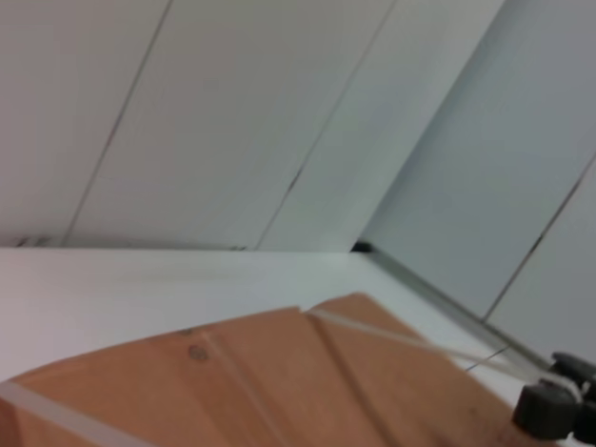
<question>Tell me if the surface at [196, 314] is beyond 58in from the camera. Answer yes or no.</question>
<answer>no</answer>
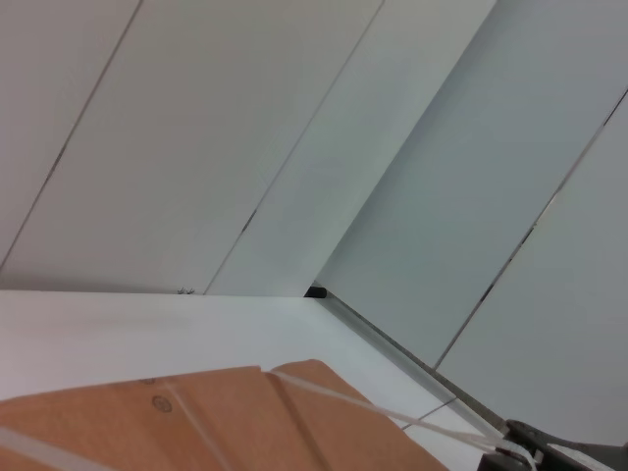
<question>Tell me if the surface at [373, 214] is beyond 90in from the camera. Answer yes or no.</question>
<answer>no</answer>
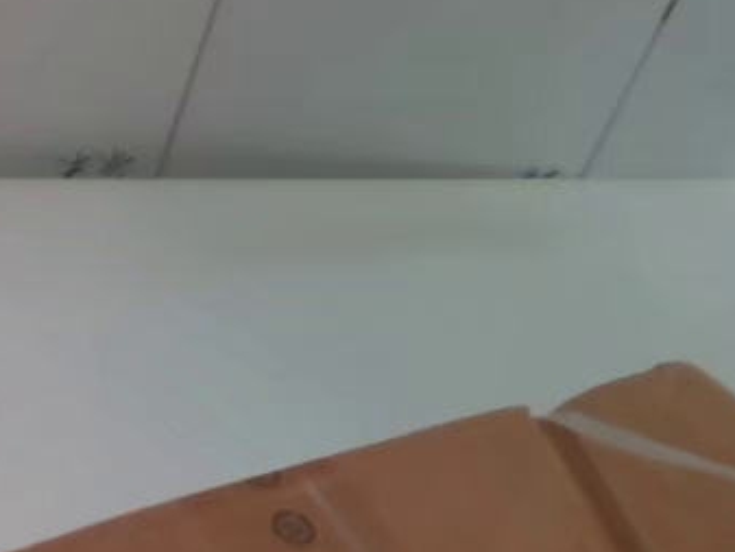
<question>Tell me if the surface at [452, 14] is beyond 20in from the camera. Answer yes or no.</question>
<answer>yes</answer>
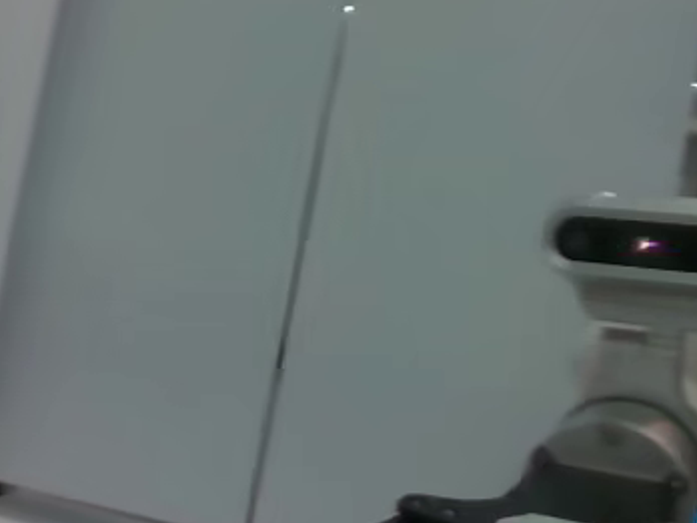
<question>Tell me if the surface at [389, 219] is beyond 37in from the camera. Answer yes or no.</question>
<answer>yes</answer>
